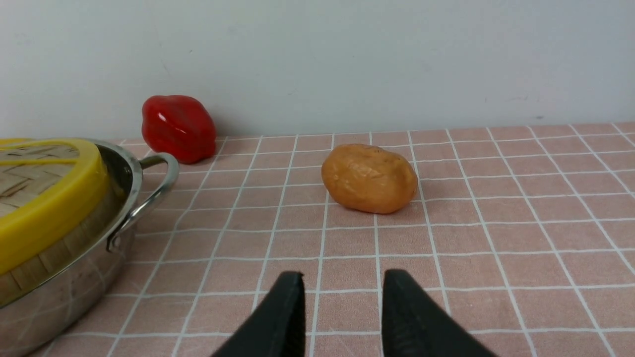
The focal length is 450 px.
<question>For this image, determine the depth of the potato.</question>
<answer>approx. 0.390 metres</answer>
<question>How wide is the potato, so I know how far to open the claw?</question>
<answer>approx. 0.060 metres</answer>
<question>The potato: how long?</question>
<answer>approx. 0.090 metres</answer>
